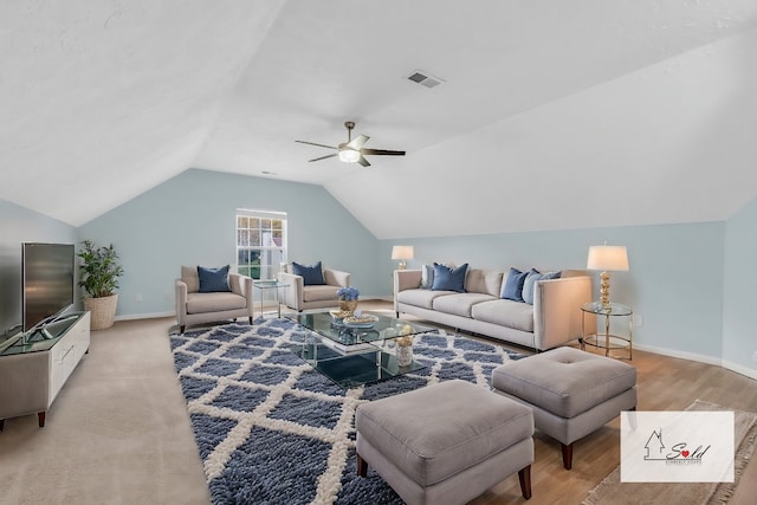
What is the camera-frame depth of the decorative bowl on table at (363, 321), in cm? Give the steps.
Edges: (342, 321), (377, 321)
Real size parallel to the image plane ≈ 33.5 cm
Size in pixels = 377 - 342 = 35 px
Focal length ≈ 350 px
Distance from the camera = focal length · real size / size in pixels = 350 · 33.5 / 35 = 335.0 cm
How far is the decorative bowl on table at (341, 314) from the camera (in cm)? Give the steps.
Edges: (328, 313), (352, 314)
Real size parallel to the image plane ≈ 24.4 cm
Size in pixels = √((352 - 328)² + (314 - 313)²) = 24 px
Distance from the camera = focal length · real size / size in pixels = 350 · 24.4 / 24 = 355.8 cm
